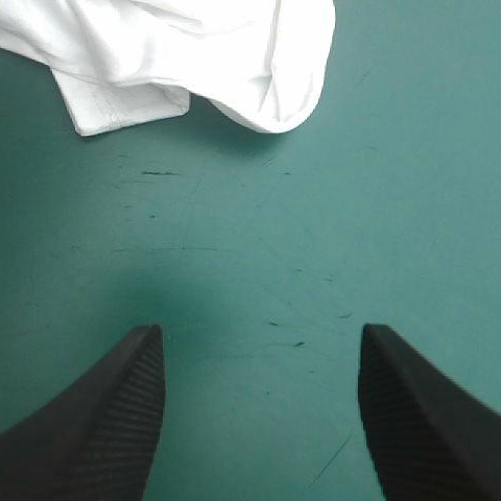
Does the T-shirt seen at x=180, y=51 lie to the left of the claw here? Return a boolean. Answer: True
hey, is the cover seen at x=222, y=57 to the right of the gripper right now? Return a boolean. Answer: False
Considering only down and up in the image, which one brings the gripper closer to the T-shirt seen at x=180, y=51? Answer: up
